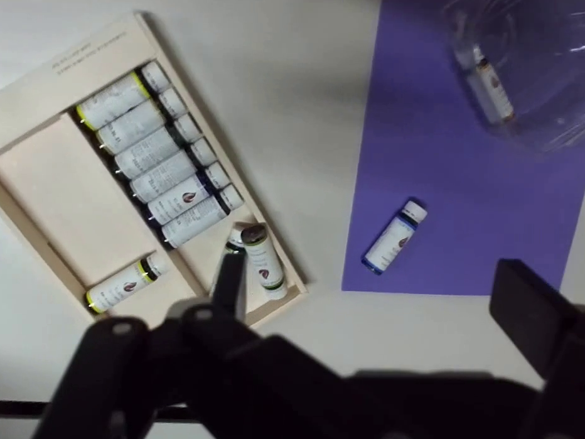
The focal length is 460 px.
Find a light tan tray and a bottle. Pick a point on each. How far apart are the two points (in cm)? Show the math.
Light tan tray: at (19, 148), depth ≈ 38.3 cm
Bottle: at (203, 216), depth ≈ 40.4 cm
Gap across the image ≈ 15.9 cm
Depth gap = 40.4 - 38.3 = 2.1 cm
Distance = √(gap across the image² + depth gap²) = √(15.9² + 2.1²) = 16.0 cm
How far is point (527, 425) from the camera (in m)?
0.074
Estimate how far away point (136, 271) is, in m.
0.407
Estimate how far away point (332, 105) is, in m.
0.428
